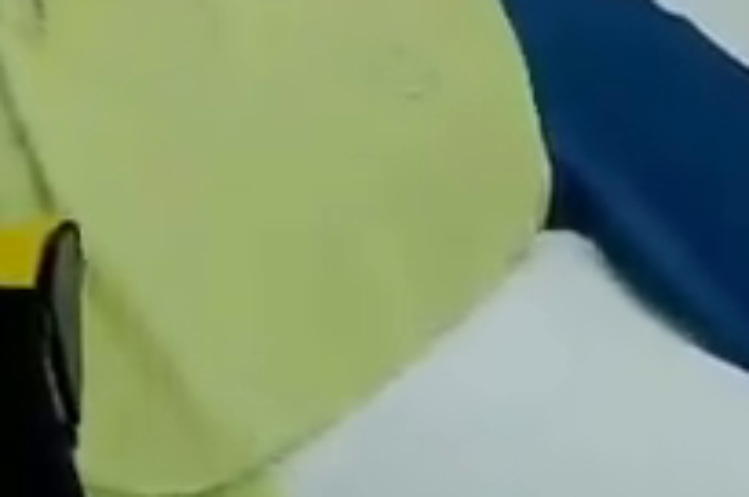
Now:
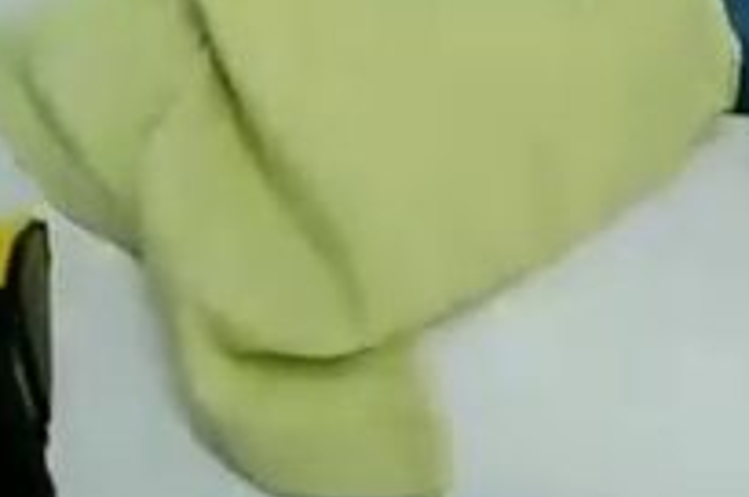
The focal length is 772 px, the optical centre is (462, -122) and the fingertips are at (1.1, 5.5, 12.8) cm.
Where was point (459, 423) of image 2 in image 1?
out of view
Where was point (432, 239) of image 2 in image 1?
[254, 373]
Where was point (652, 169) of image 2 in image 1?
[465, 296]
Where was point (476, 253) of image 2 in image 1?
[298, 390]
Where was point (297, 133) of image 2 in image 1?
[120, 261]
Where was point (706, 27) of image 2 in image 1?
[519, 127]
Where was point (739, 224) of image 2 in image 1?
[552, 358]
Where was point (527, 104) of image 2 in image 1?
[341, 224]
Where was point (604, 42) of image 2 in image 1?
[415, 149]
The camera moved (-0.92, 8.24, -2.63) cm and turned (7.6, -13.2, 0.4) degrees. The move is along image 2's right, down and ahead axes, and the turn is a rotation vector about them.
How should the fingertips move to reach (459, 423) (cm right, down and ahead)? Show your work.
Match in image 1: out of view, so can't triangulate
Estimated depth ≈ 17.6 cm
Right of the camera ≈ -0.1 cm
Down from the camera ≈ 15.2 cm
Offset = (right, down, depth) - fingertips = (-0.1, 15.2, 17.6) - (1.1, 5.5, 12.8) = (-1.2, 9.7, 4.8) cm
Between the fingers? no
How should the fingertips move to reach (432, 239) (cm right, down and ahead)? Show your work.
Match in image 1: (254, 373)
Lens distortion: too large to triangulate
Estimated depth ≈ 22.9 cm
Right of the camera ≈ -1.0 cm
Down from the camera ≈ 11.6 cm
Offset = (right, down, depth) - fingertips = (-1.0, 11.6, 22.9) - (1.1, 5.5, 12.8) = (-2.1, 6.1, 10.1) cm
Between the fingers? no
